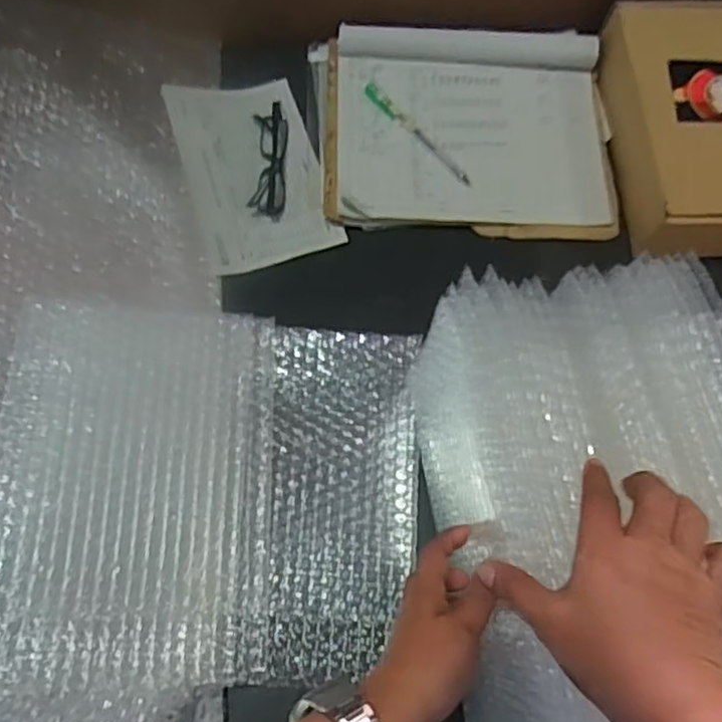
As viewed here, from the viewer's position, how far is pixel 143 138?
0.66 meters

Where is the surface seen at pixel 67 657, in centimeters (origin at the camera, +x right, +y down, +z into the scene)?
(-20.5, 20.8, 48.2)

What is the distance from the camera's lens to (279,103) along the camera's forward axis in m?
0.71

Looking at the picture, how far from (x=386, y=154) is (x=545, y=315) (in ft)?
1.06

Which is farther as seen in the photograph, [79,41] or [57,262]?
[79,41]

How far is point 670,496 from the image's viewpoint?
1.179 ft

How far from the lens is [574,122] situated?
723mm

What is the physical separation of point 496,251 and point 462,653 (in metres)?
0.41

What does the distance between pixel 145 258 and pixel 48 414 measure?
0.547 ft

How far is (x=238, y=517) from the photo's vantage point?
0.55 meters

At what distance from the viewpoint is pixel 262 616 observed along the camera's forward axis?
0.53 m

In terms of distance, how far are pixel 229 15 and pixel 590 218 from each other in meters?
0.44

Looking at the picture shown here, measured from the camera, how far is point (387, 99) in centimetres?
71.6

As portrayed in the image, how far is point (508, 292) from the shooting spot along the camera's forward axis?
457mm

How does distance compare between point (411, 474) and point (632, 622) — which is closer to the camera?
point (632, 622)

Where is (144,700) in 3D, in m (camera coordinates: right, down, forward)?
(-0.155, 0.243, 0.492)

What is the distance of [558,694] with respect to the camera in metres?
0.37

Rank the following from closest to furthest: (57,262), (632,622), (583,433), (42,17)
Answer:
(632,622) → (583,433) → (57,262) → (42,17)

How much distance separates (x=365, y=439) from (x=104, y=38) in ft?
1.58

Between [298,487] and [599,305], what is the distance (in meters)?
0.29

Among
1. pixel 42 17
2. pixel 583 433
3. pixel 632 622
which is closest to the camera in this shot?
pixel 632 622

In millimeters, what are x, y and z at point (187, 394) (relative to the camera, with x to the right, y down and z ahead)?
(-144, 27, 568)

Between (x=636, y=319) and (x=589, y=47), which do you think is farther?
(x=589, y=47)
